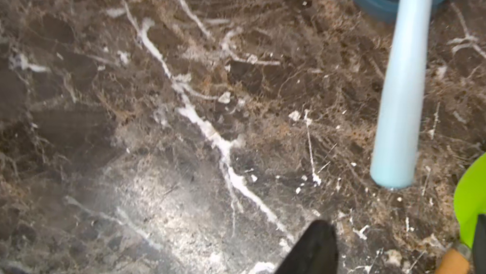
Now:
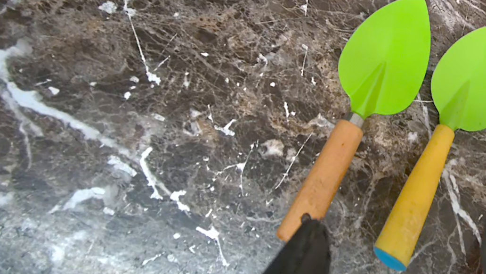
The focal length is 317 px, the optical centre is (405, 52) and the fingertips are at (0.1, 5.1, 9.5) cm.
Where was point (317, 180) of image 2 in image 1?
out of view
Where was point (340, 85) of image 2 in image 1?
[453, 210]
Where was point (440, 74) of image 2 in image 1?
out of view
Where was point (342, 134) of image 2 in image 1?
[454, 266]
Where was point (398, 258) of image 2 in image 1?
out of view
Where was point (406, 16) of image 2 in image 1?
out of view
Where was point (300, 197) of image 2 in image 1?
out of view
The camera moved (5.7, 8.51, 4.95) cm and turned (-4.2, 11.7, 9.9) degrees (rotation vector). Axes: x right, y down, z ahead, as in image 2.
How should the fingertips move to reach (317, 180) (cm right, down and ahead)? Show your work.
Same point in image 1: out of view, so can't triangulate
Depth by eye ≈ 21.1 cm
Right of the camera ≈ -5.9 cm
Down from the camera ≈ 8.0 cm
From the fingertips = (right, down, depth) − fingertips = (-5.9, 8.0, 21.1) − (0.1, 5.1, 9.5) = (-6.0, 2.9, 11.6) cm
Would closing now pinch that exact spot? no
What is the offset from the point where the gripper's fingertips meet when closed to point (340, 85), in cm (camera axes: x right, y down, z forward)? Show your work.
Same point in image 1: (453, 210)
Lens distortion: small, but non-square pixels can throw off triangulation
Depth by eye ≈ 26.1 cm
Right of the camera = (x − centre x) × depth ÷ focal length = (340 − 405) × 26.1 ÷ 317 = -5.4 cm
Down from the camera = (y − centre y) × depth ÷ focal length = (85 − 52) × 26.1 ÷ 317 = 2.7 cm
From the fingertips = (right, down, depth) − fingertips = (-5.4, 2.7, 26.1) − (0.1, 5.1, 9.5) = (-5.5, -2.4, 16.6) cm
Would closing now pinch that exact spot? no
